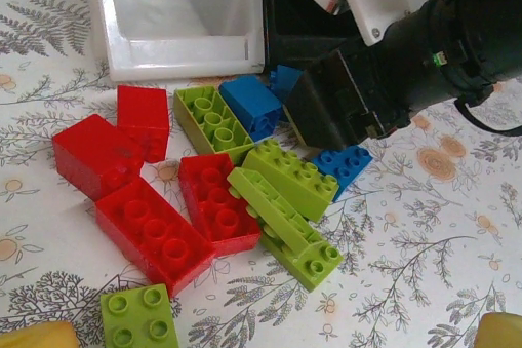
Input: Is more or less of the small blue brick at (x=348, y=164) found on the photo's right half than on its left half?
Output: more
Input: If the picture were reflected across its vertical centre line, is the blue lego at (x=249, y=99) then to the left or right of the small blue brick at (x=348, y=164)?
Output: right
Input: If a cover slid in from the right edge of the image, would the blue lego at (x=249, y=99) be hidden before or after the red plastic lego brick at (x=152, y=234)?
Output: before
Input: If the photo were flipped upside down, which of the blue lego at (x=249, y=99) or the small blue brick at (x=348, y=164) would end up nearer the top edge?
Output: the small blue brick
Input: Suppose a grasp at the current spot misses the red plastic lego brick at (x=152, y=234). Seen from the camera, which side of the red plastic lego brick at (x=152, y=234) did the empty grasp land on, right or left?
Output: right
